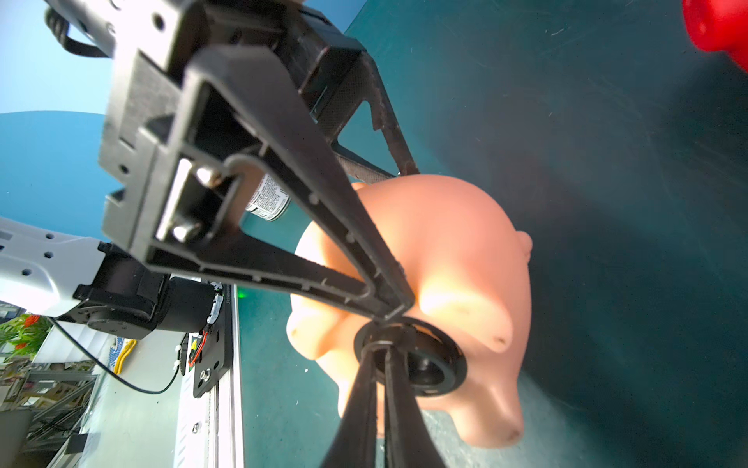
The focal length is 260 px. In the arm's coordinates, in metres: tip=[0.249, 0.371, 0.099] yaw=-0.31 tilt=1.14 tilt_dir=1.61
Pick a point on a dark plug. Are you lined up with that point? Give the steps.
Dark plug: pixel (432, 372)
Where the gripper would land if lowered straight down: (464, 384)
Gap right in the image ≈ 0.016 m (as if seen from straight overhead; perspective puts the point's pixel left of the landing spot)
Gap up in the image ≈ 0.000 m
Image right, in the arm's axes = (cos(yaw), sin(yaw)) = (cos(-0.31), sin(-0.31)) = (0.952, -0.305)
Image up, in the arm's axes = (-sin(yaw), cos(yaw)) = (0.305, 0.952)
Move = gap right × image right + gap up × image up = 0.016 × (0.952, -0.305) + 0.000 × (0.305, 0.952) = (0.015, -0.005) m
New position = tip + move = (0.249, 0.371) + (0.015, -0.005) = (0.264, 0.366) m
Length of the move = √(0.015² + (-0.005)²) = 0.016 m
Lined up (within 0.02 m)? 0.016 < 0.02, so yes
